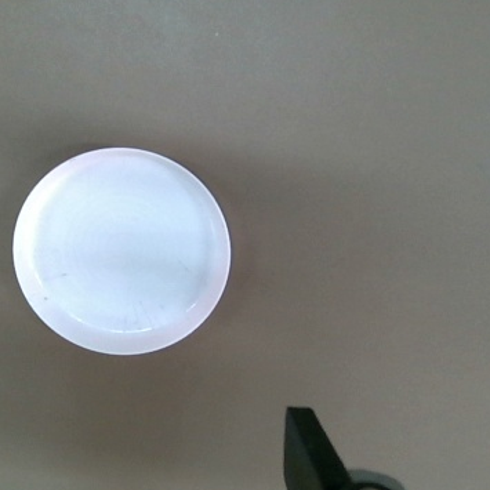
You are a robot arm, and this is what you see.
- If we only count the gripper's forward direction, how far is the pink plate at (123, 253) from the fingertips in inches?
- 12.1 inches
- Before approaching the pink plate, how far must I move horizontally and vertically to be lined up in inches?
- left 1.0 inches, up 0.0 inches
